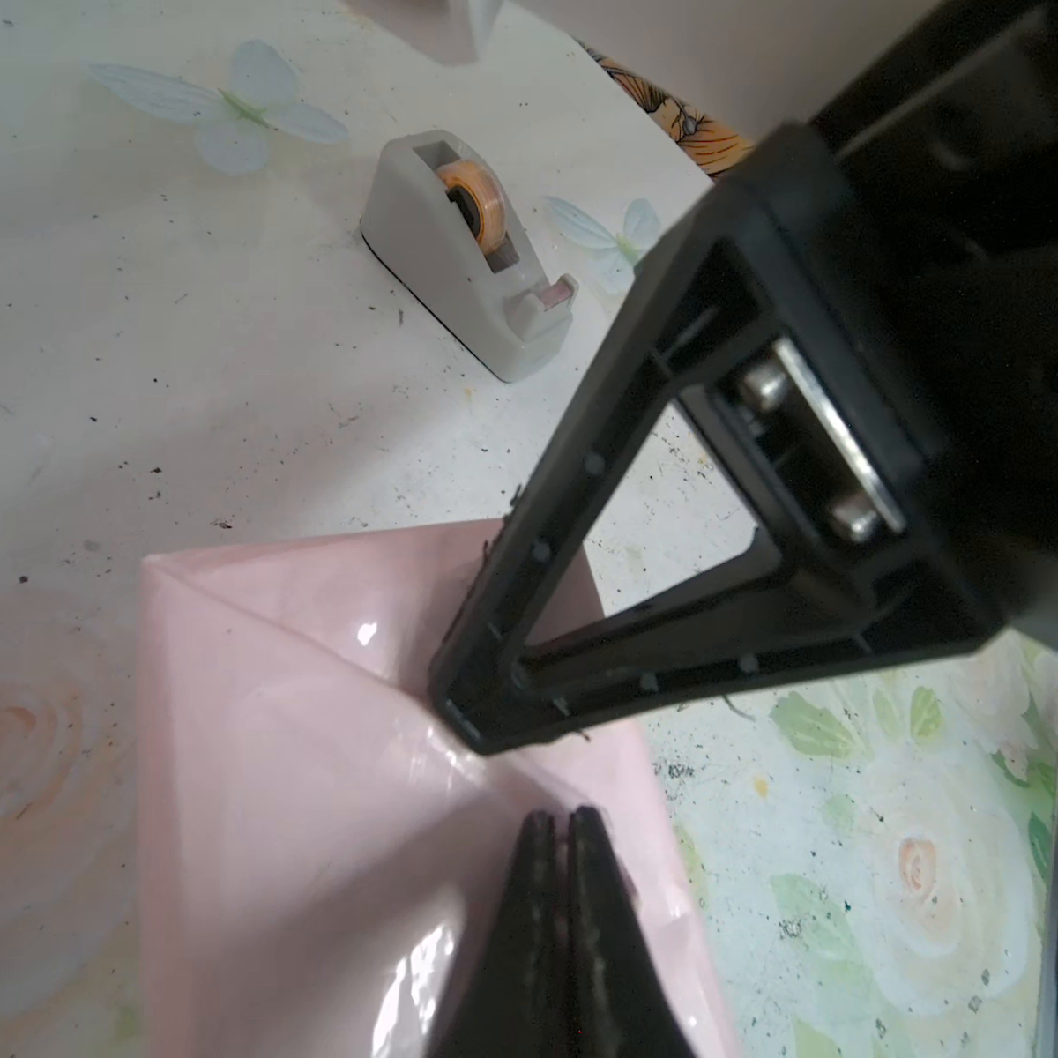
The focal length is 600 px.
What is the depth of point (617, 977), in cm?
6.3
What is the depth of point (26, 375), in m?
0.220
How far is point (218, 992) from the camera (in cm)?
7.5
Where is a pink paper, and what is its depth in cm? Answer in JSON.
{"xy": [331, 824], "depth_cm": 8.6}
